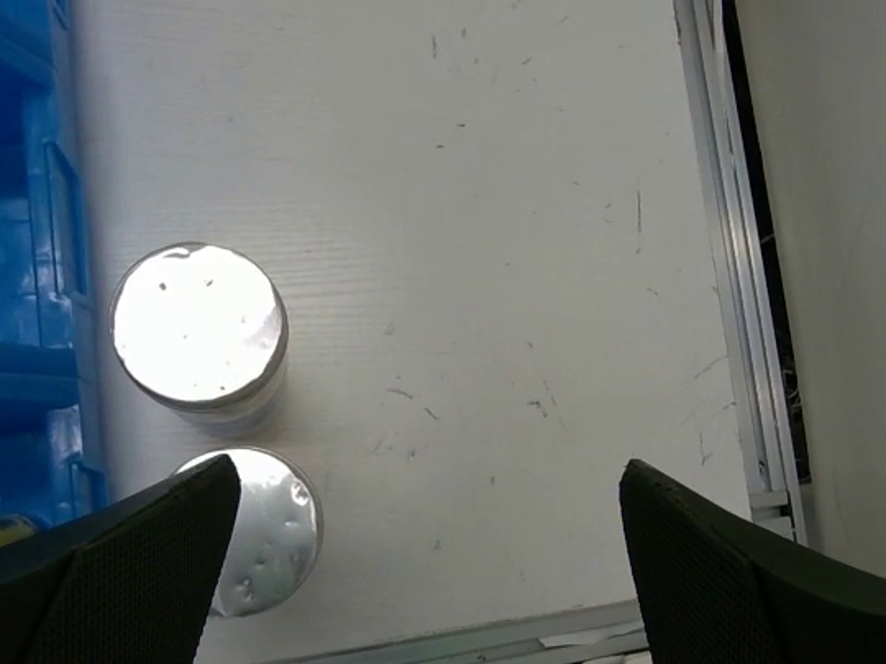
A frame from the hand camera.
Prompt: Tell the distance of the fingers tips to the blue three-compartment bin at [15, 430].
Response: 275 millimetres

